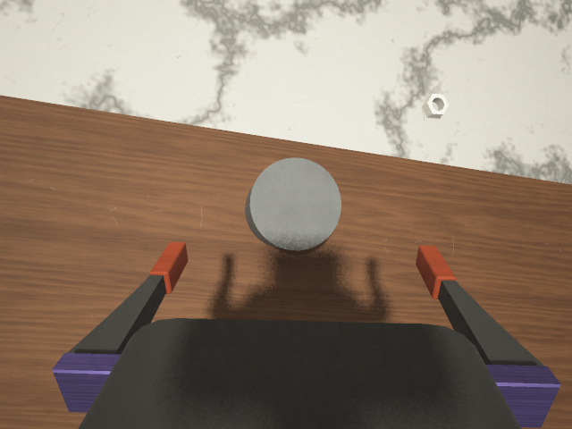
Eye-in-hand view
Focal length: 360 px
Input: How far in front of the end effector tip, along its axis, is the nut? Answer in a sentence.
Output: Depth-wise, along the approach, the nut lies in front of the fingers by 181 mm.
Input: In the direction the fingers point, how far is the cylinder ahead of the jaws? Answer in a sentence.
Output: In the gripper's forward direction, the gap from the tips to the cylinder measures 77 mm.
Input: in gripper frame, up/down to the nut? Answer in a sentence.
Output: Viewed through the wrist-mounted camera, the nut is displaced vertically from the gripper's boresight by 30 mm up.
Input: What translation, sideways and vertical only, points the jaws at the surface at (128, 149)? Answer in a sentence.
Output: Pointing the fingers straight at the surface at (128, 149) calls for a shift of 119 mm left and 9 mm up.
Input: What's the range from the camera to the surface at (500, 97)? Answer in a sentence.
Output: The surface at (500, 97) appears at a camera distance of 305 mm.
